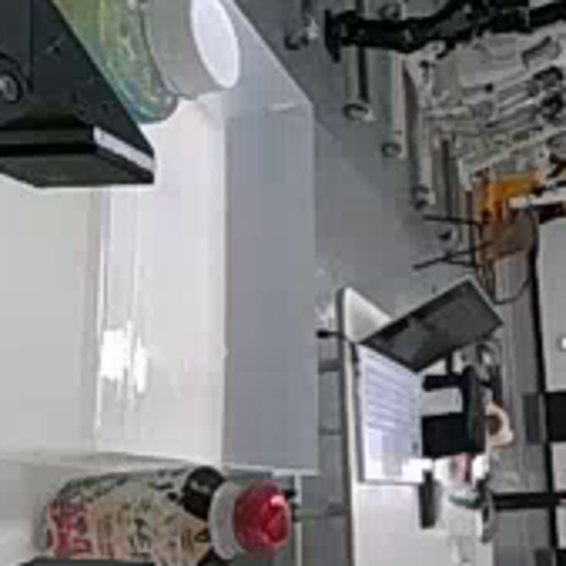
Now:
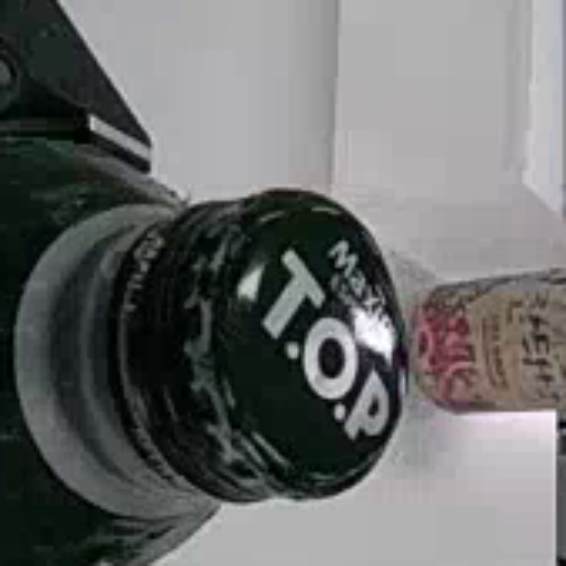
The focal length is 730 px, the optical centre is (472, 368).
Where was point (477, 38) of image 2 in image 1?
[64, 328]
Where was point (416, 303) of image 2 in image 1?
[45, 503]
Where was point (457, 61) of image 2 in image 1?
[49, 343]
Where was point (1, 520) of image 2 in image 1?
out of view
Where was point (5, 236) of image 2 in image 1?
out of view
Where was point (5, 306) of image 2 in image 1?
out of view
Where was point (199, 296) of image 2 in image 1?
out of view
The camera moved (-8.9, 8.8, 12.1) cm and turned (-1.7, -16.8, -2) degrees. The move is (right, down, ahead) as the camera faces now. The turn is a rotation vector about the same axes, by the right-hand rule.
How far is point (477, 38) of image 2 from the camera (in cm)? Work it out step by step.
In image 1: (64, 328)
Lens distortion: small
With the camera's turn undone = (64, 328) rotated by (1.7, 16.8, 2) degrees = (313, 302)
Shift in y = 302 - 38 = 264 px
Pixels from centre = 302 - 368 = -66 px
Depth = (focal length * move down - pixels from centre * move ahead) / shift = (730 * 8.8 - (-66) * 12.1) / 264 = (6424 - (-798.6)) / 264 = 7222.6 / 264 = 27.4 cm
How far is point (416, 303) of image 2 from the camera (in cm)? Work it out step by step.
In image 1: (45, 503)
Lens distortion: small
With the camera's turn undone = (45, 503) rotated by (1.7, 16.8, 2) degrees = (294, 457)
Shift in y = 457 - 303 = 154 px
Pixels from centre = 457 - 368 = 89 px
Depth = (focal length * move down - pixels from centre * move ahead) / shift = (730 * 8.8 - 89 * 12.1) / 154 = (6424 - 1076.9) / 154 = 5347.1 / 154 = 34.7 cm
